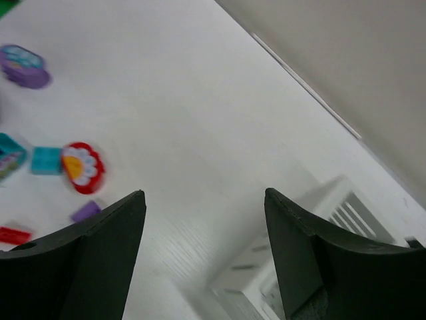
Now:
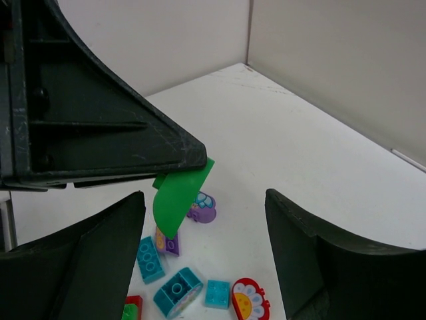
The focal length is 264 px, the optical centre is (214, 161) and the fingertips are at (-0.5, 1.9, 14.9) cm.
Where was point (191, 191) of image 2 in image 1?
out of view
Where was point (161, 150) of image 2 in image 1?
out of view
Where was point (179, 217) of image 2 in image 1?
out of view
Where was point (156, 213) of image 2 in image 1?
out of view
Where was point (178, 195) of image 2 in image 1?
out of view
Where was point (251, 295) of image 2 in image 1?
[84, 158]
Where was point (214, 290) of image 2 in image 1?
[42, 156]
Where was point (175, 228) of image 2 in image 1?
out of view
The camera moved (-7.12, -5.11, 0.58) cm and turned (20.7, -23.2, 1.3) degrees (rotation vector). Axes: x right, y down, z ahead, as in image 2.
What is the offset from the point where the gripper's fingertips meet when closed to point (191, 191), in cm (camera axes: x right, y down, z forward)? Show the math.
In image 1: out of view, so can't triangulate
Depth by eye: about 13.8 cm
Right of the camera = (x - centre x) * depth / focal length = (191 - 214) * 13.8 / 264 = -1.2 cm
Down from the camera = (y - centre y) * depth / focal length = (191 - 161) * 13.8 / 264 = 1.6 cm
Offset = (right, down, depth) - fingertips = (-1.2, 1.6, 13.8) - (-0.5, 1.9, 14.9) = (-0.7, -0.3, -1.1) cm
Is that point where the fingertips would close? maybe
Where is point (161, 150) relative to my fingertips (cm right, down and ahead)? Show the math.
In image 1: out of view, so can't triangulate
Depth by eye: about 13.1 cm
Right of the camera = (x - centre x) * depth / focal length = (161 - 214) * 13.1 / 264 = -2.6 cm
Down from the camera = (y - centre y) * depth / focal length = (150 - 161) * 13.1 / 264 = -0.5 cm
Offset = (right, down, depth) - fingertips = (-2.6, -0.5, 13.1) - (-0.5, 1.9, 14.9) = (-2.1, -2.4, -1.8) cm
Is that point where the fingertips would close? no
